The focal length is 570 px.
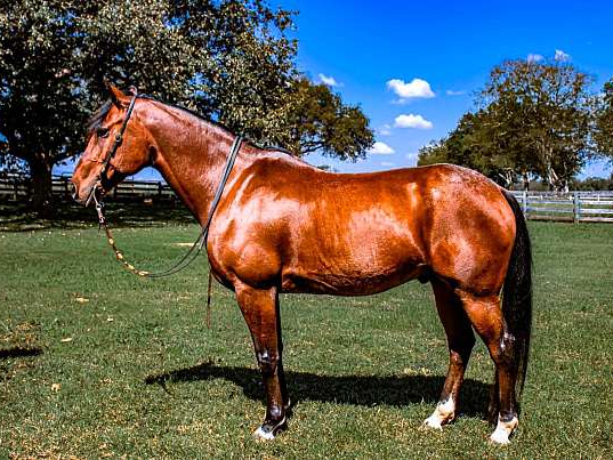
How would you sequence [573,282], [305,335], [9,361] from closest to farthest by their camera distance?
[9,361]
[305,335]
[573,282]

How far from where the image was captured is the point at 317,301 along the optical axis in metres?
9.76

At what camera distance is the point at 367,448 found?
425cm

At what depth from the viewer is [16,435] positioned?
4.35 m

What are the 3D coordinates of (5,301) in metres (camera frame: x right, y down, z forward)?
(-4.73, 1.13, 8.89)

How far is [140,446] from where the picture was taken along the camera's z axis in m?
4.21

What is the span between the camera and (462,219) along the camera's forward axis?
4213 millimetres

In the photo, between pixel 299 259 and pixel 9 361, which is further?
pixel 9 361

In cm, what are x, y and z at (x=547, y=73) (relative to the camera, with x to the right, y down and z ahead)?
(1904, -1237, 4566)

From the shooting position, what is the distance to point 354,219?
4.34 m

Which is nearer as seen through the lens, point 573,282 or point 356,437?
point 356,437

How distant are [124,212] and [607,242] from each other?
22953mm

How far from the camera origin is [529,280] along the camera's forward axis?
4.50m

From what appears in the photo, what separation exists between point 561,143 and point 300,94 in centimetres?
2415

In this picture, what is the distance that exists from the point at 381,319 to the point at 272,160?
433cm

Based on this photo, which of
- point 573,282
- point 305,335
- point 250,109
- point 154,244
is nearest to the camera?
point 305,335

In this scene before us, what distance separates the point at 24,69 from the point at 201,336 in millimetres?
18268

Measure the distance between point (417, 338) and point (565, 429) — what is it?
2905mm

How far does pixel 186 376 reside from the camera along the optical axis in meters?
5.83

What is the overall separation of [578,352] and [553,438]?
8.84 ft

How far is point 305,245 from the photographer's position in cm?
438

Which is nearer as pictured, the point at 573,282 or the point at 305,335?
the point at 305,335

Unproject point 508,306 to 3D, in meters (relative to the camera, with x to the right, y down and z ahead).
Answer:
(1.57, 0.60, 4.49)
